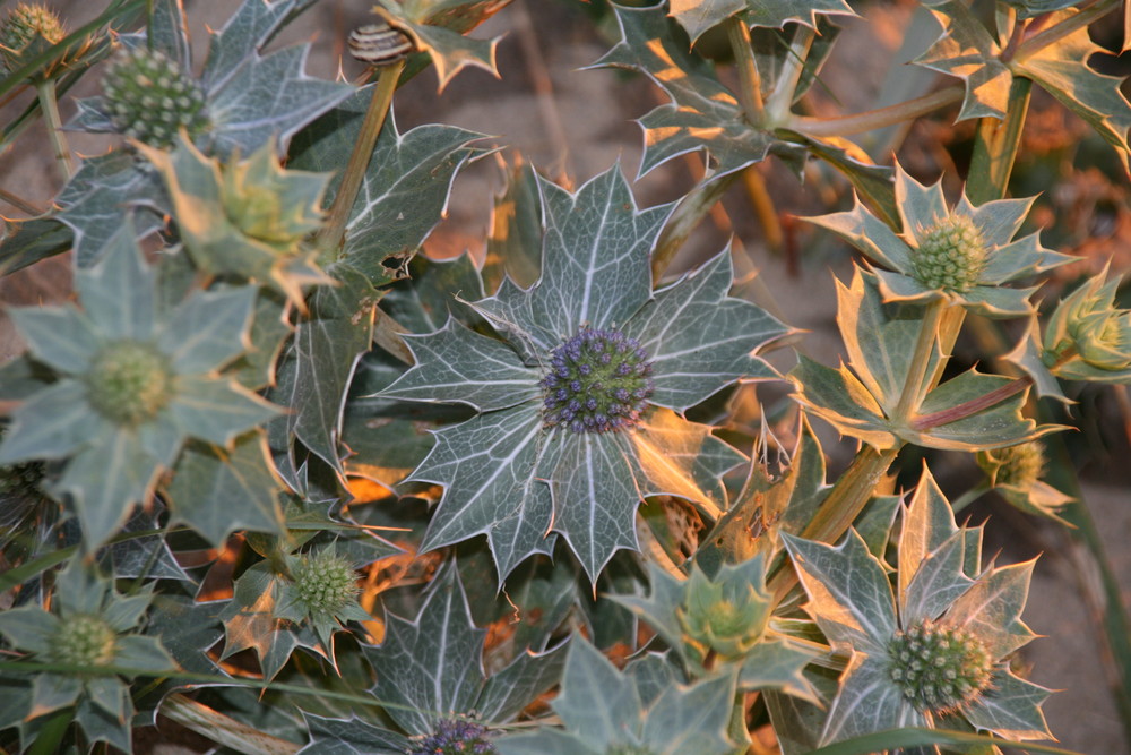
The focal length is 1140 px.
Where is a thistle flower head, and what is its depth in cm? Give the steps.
Pixel: (948, 249)
Endpoints: (812, 217), (1070, 260)
Apparent span = √((1070 − 812)² + (260 − 217)²) = 262 px
Actual span ≈ 5.7 cm
Depth = focal length × actual span ÷ apparent span = 1140 × 5.7 ÷ 262 = 24.8 cm
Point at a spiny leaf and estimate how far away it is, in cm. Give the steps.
Pixel: (226, 490)
Endpoints: (169, 491), (277, 488)
Apparent span = √((277 − 169)² + (491 − 488)²) = 108 px
Actual span ≈ 1.9 cm
Depth = focal length × actual span ÷ apparent span = 1140 × 1.9 ÷ 108 = 20.1 cm
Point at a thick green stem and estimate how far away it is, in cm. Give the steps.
Pixel: (359, 160)
Endpoints: (325, 252), (399, 60)
Apparent span = √((399 − 325)² + (252 − 60)²) = 206 px
Actual span ≈ 4.5 cm
Depth = focal length × actual span ÷ apparent span = 1140 × 4.5 ÷ 206 = 24.9 cm
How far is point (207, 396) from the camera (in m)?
0.19
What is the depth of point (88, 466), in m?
0.19
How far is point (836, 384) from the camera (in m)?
0.27
